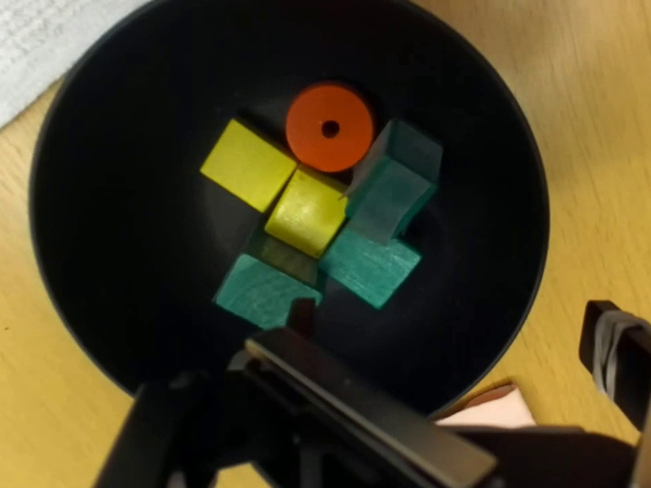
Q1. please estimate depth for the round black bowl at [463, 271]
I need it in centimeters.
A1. 20.6 centimeters

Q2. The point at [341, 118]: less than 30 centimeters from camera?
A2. yes

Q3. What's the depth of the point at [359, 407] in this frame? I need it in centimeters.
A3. 8.9 centimeters

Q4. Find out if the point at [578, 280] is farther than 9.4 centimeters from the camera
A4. yes

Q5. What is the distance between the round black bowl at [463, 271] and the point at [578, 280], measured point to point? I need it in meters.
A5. 0.071 meters

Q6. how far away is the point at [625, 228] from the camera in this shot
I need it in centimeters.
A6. 22.4 centimeters

